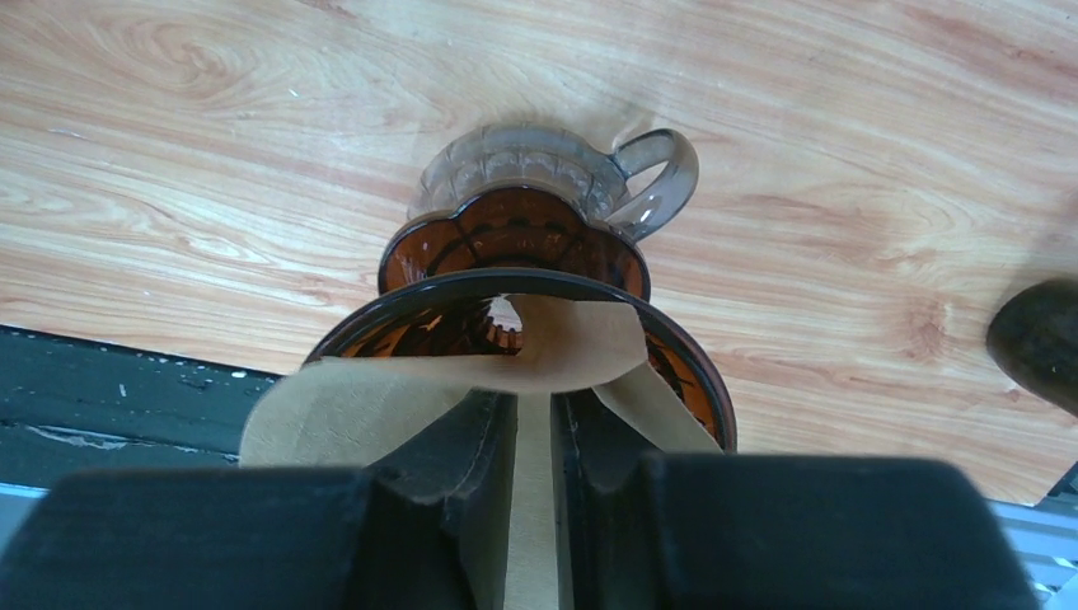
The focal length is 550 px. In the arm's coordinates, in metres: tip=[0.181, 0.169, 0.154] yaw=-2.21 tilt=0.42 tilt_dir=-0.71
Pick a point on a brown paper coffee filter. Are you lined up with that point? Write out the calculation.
Brown paper coffee filter: at (342, 412)
Where the gripper would land: (516, 212)
Error right in the image ≈ -0.033 m
Error up in the image ≈ 0.014 m (measured parallel to the ground, though from here the point appears below the landing spot)
Image right, in the arm's axes = (cos(yaw), sin(yaw)) = (cos(-2.21), sin(-2.21)) = (-0.597, -0.803)
Image up, in the arm's axes = (-sin(yaw), cos(yaw)) = (0.803, -0.597)
Move = error right × image right + error up × image up = -0.033 × (-0.597, -0.803) + 0.014 × (0.803, -0.597) = (0.031, 0.018) m
New position = tip + move = (0.181, 0.169) + (0.031, 0.018) = (0.212, 0.187) m
Length of the move = √(0.031² + 0.018²) = 0.036 m
Lined up (within 0.02 m)? 0.036 ≥ 0.02, so no
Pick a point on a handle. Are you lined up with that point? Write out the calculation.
Handle: at (638, 210)
Where the gripper would land: (516, 212)
Error right in the image ≈ 0.043 m
Error up in the image ≈ 0.027 m
Image right, in the arm's axes = (cos(yaw), sin(yaw)) = (cos(-2.21), sin(-2.21)) = (-0.597, -0.803)
Image up, in the arm's axes = (-sin(yaw), cos(yaw)) = (0.803, -0.597)
Move = error right × image right + error up × image up = 0.043 × (-0.597, -0.803) + 0.027 × (0.803, -0.597) = (-0.004, -0.051) m
New position = tip + move = (0.181, 0.169) + (-0.004, -0.051) = (0.177, 0.118) m
Length of the move = √((-0.004)² + (-0.051)²) = 0.051 m
Lined up (within 0.02 m)? 0.051 ≥ 0.02, so no
